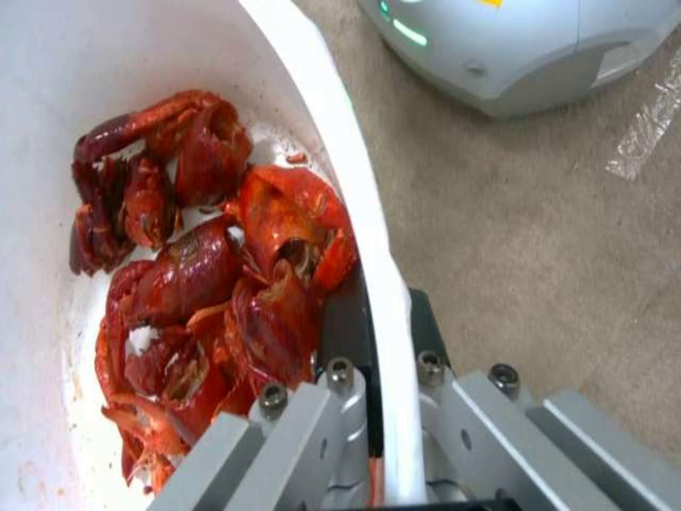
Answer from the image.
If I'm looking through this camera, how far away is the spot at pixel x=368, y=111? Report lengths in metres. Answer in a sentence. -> The distance from the camera to the spot at pixel x=368, y=111 is 0.727 metres.
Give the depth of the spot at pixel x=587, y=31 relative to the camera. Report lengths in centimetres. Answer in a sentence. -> The spot at pixel x=587, y=31 lies at roughly 40.4 centimetres from the camera.
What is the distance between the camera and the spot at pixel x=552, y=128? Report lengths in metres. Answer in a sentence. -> The camera sees the spot at pixel x=552, y=128 at a depth of 0.599 metres.
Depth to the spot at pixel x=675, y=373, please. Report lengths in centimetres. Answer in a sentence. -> The distance between the lens and the spot at pixel x=675, y=373 is 55.3 centimetres.
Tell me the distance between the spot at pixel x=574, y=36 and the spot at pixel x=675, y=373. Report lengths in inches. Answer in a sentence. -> In the real scene, the spot at pixel x=574, y=36 and the spot at pixel x=675, y=373 are separated by 17.8 inches, point to point.
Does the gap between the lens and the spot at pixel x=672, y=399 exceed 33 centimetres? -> yes
